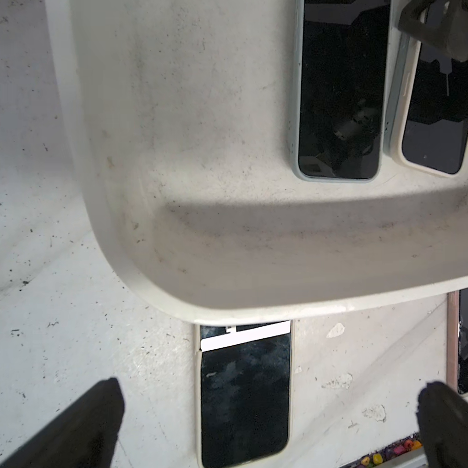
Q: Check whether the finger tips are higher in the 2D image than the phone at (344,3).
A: no
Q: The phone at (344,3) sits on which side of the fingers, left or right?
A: right
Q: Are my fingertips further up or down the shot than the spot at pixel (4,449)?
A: up
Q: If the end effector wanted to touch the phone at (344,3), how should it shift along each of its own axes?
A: right: 2.0 inches; up: 4.8 inches; forward: 8.2 inches
